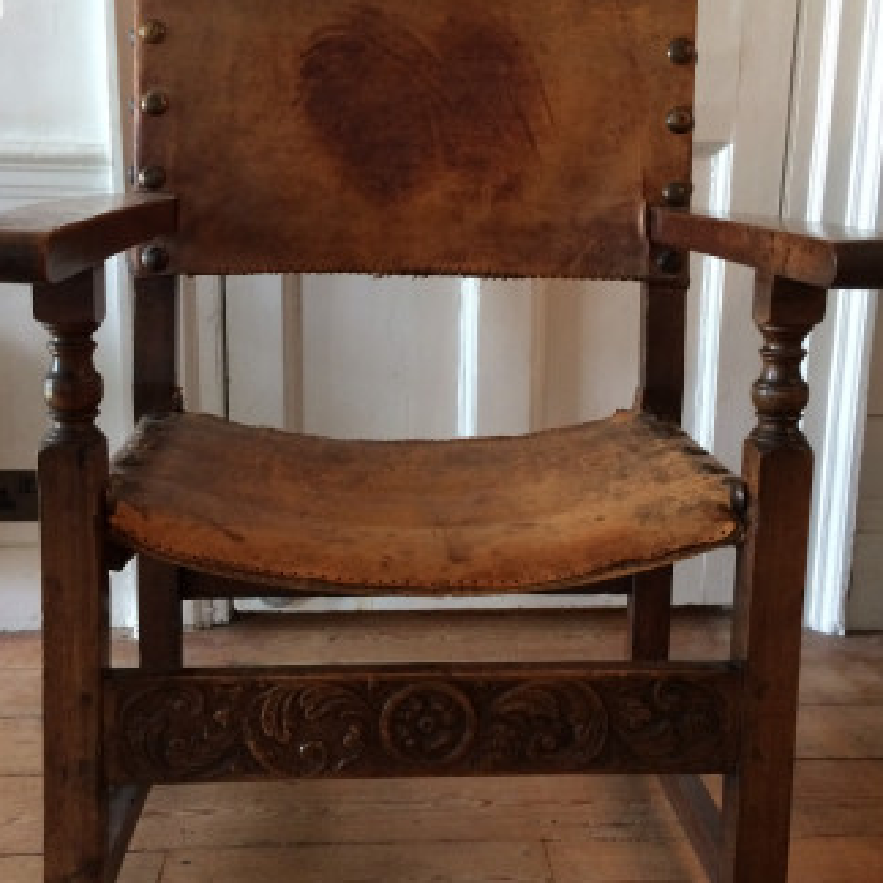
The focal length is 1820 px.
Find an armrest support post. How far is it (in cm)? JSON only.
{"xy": [72, 355], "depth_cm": 150.9}
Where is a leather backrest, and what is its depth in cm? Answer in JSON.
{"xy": [412, 118], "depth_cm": 192.9}
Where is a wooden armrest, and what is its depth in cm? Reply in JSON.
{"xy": [799, 249], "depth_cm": 147.1}
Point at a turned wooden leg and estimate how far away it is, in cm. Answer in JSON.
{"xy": [72, 652], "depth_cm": 154.7}
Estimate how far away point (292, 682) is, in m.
1.573
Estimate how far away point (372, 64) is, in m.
1.916
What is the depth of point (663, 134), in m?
1.927
